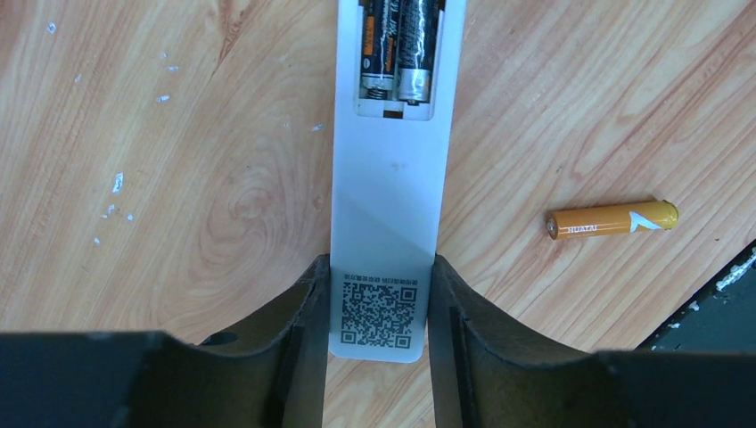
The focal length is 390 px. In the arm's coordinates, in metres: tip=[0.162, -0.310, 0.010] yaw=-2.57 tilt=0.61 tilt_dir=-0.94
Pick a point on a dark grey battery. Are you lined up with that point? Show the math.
Dark grey battery: at (382, 85)
Going straight down, the gripper lands at: (381, 262)
Error right in the image ≈ 0.000 m
Error up in the image ≈ 0.064 m
Image right, in the arm's axes = (cos(yaw), sin(yaw)) = (cos(-2.57), sin(-2.57)) = (-0.841, -0.541)
Image up, in the arm's axes = (-sin(yaw), cos(yaw)) = (0.541, -0.841)
Move = error right · image right + error up · image up = 0.000 · (-0.841, -0.541) + 0.064 · (0.541, -0.841) = (0.035, -0.054) m
Goal = tip + move = (0.162, -0.310) + (0.035, -0.054) = (0.197, -0.364) m
Length of the move = √(0.035² + (-0.054)²) = 0.064 m
Lined up (within 0.02 m)? 0.064 ≥ 0.02, so no
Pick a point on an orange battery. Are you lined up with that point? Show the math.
Orange battery: at (649, 216)
Going straight down, the gripper lands at: (381, 262)
Error right in the image ≈ 0.095 m
Error up in the image ≈ 0.023 m
Image right, in the arm's axes = (cos(yaw), sin(yaw)) = (cos(-2.57), sin(-2.57)) = (-0.841, -0.541)
Image up, in the arm's axes = (-sin(yaw), cos(yaw)) = (0.541, -0.841)
Move = error right · image right + error up · image up = 0.095 · (-0.841, -0.541) + 0.023 · (0.541, -0.841) = (-0.067, -0.071) m
Goal = tip + move = (0.162, -0.310) + (-0.067, -0.071) = (0.095, -0.381) m
Length of the move = √((-0.067)² + (-0.071)²) = 0.098 m
Lined up (within 0.02 m)? 0.098 ≥ 0.02, so no
